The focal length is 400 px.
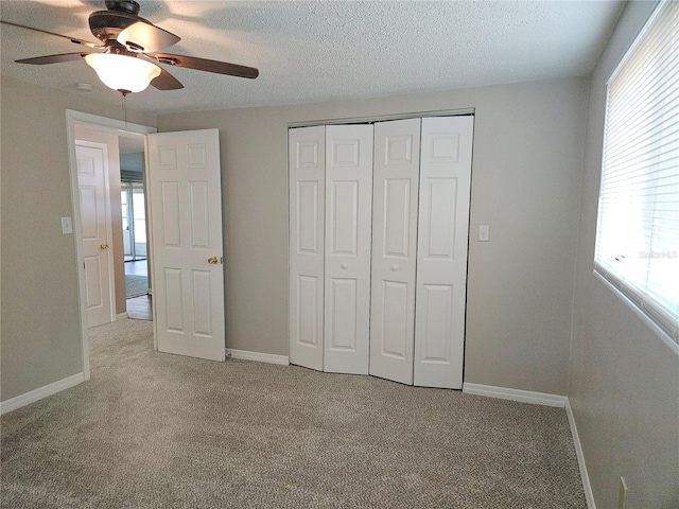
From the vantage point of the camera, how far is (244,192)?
354 cm

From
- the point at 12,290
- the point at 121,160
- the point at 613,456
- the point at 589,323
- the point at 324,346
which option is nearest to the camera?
the point at 613,456

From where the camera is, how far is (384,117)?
306 centimetres

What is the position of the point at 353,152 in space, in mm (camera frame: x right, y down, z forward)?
(114, -816, 3164)

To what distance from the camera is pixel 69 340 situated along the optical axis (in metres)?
3.07

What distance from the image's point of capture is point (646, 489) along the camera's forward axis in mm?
1143

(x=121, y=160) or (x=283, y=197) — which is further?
(x=121, y=160)

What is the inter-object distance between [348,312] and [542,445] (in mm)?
1634

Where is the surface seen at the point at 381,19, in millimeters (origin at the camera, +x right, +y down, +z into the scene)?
(192, -1079, 1822)

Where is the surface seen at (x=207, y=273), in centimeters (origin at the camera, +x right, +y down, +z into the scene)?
(-119, 17, 358)

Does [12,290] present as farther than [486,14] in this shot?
Yes

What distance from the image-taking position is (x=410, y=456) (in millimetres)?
2207

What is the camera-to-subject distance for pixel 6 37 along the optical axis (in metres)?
2.02

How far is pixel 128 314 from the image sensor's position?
514 centimetres

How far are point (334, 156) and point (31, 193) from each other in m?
2.18

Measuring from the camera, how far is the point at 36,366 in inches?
112

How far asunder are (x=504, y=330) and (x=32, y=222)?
3441 mm

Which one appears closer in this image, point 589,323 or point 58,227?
point 589,323

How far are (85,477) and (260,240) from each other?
2.06 metres

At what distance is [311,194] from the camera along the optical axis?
3.32m

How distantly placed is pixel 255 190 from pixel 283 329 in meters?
1.26

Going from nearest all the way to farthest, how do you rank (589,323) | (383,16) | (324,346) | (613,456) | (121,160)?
(613,456) → (383,16) → (589,323) → (324,346) → (121,160)

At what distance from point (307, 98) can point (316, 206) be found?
2.81 ft
